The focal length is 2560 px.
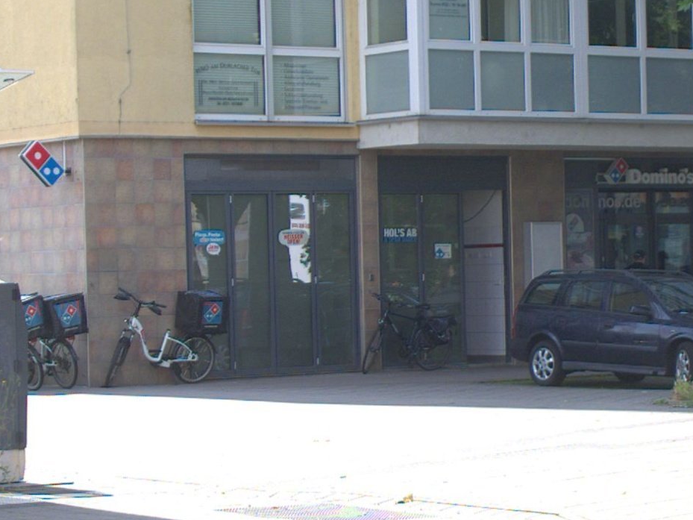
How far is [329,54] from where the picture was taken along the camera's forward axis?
35741mm

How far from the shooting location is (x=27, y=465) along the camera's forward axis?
1863 cm

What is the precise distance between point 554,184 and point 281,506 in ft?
69.1

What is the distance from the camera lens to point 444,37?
115ft

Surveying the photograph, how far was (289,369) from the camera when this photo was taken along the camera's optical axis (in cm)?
3521

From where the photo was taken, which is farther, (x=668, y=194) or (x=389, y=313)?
(x=668, y=194)

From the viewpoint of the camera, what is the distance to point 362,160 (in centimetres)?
3601

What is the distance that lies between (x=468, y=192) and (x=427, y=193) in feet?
2.25

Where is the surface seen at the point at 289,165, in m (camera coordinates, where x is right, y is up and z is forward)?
(-0.78, 1.29, 35.40)

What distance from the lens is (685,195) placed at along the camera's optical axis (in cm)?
4278

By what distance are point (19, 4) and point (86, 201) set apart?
3.15m

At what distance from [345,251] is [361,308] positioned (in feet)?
2.77

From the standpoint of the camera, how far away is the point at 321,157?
1405 inches

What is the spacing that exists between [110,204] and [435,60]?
500cm

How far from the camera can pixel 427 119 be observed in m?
35.2

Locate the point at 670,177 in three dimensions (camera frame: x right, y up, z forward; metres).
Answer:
(4.94, 1.26, 39.22)

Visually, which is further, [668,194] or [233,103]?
[668,194]

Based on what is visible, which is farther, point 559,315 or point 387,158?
point 387,158

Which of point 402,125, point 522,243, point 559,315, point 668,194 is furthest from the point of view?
point 668,194

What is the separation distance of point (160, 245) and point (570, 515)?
1822 cm

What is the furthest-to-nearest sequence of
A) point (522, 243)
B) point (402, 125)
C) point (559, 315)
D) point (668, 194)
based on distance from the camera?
point (668, 194), point (522, 243), point (402, 125), point (559, 315)

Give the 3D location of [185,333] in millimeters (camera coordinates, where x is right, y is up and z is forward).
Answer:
(-2161, -970, 34154)

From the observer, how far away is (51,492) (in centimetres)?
1851
